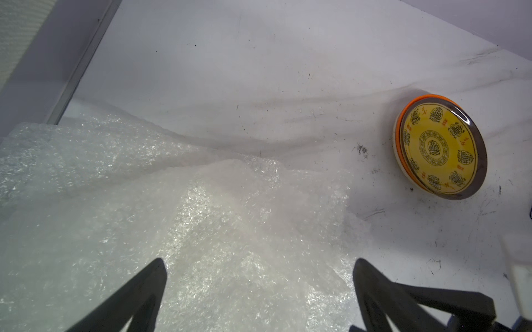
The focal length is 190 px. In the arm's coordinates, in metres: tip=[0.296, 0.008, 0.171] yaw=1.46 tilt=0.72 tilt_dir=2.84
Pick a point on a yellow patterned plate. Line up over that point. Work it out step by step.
Yellow patterned plate: pixel (438, 142)
Where the gripper would land: (244, 233)
Offset right in the image ≈ 0.314 m
Offset up in the image ≈ 0.128 m
Image right, in the arm's axes = (cos(yaw), sin(yaw)) = (cos(1.46), sin(1.46)) = (0.111, 0.994)
Image up, in the arm's axes = (-sin(yaw), cos(yaw)) = (-0.994, 0.111)
Move = offset right × image right + offset up × image up = 0.314 × (0.111, 0.994) + 0.128 × (-0.994, 0.111) = (-0.092, 0.326) m
Target = tip + move = (0.296, 0.008) + (-0.092, 0.326) = (0.204, 0.334) m
Length of the move = √((-0.092)² + 0.326²) = 0.339 m
Lined up already (within 0.02 m)? 0.339 ≥ 0.02, so no
